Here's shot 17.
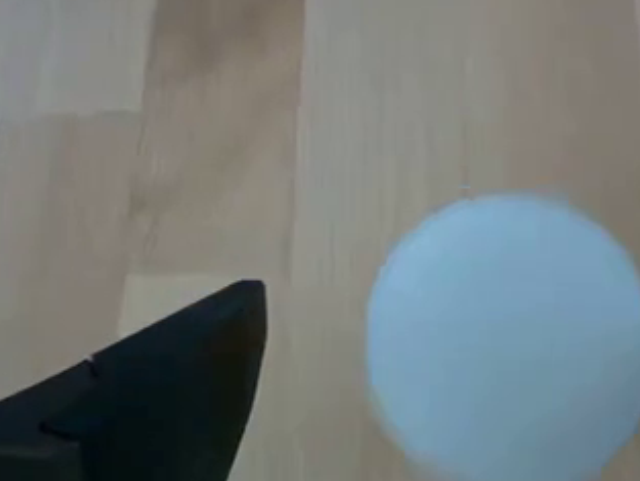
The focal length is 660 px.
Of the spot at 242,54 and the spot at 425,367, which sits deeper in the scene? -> The spot at 242,54.
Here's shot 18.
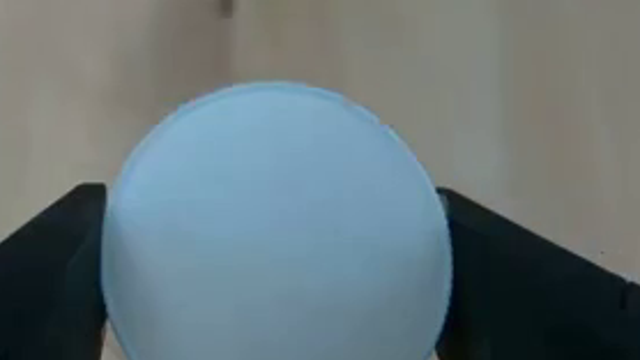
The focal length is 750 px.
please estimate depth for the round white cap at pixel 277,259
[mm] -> 95mm.
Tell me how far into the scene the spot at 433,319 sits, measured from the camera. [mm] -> 97mm.
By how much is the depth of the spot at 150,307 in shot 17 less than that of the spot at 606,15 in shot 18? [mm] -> 75mm.
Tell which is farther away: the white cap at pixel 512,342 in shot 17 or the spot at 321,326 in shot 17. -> The spot at 321,326 in shot 17.
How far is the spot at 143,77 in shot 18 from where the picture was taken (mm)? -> 286mm.
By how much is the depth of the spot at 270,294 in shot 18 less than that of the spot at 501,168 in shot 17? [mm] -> 75mm.
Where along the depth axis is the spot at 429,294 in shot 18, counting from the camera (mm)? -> 97mm.
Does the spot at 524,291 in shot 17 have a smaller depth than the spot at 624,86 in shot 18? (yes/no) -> Yes.
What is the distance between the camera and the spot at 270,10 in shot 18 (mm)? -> 249mm.
